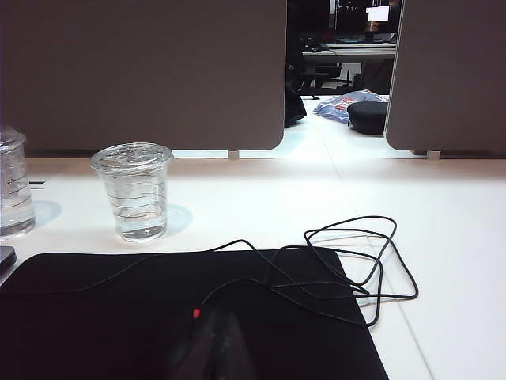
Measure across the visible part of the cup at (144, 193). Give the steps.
True size ≈ 12.5 cm
Edges: (125, 144), (161, 235)
Size in pixels = √((161 − 125)² + (235 − 144)²) = 98 px
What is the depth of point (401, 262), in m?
0.413
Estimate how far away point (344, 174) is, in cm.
66.5
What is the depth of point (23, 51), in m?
0.644
